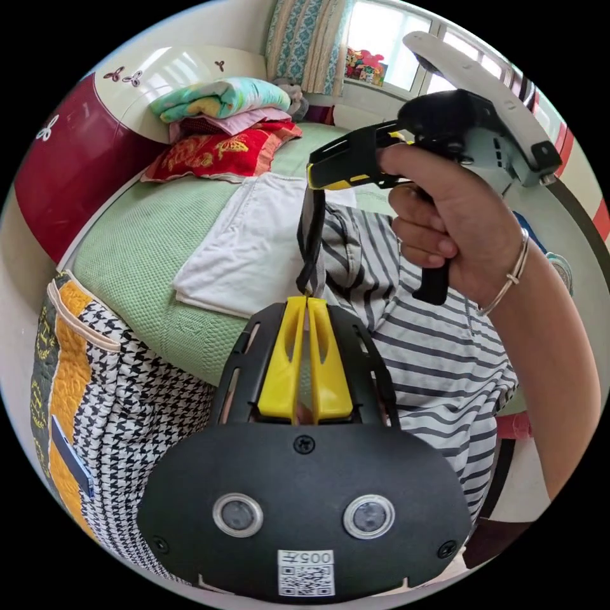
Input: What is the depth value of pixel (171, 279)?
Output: Approx. 25.6 cm
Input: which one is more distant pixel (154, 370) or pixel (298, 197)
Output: Pixel (298, 197)
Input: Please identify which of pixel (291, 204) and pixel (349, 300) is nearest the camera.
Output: Pixel (349, 300)
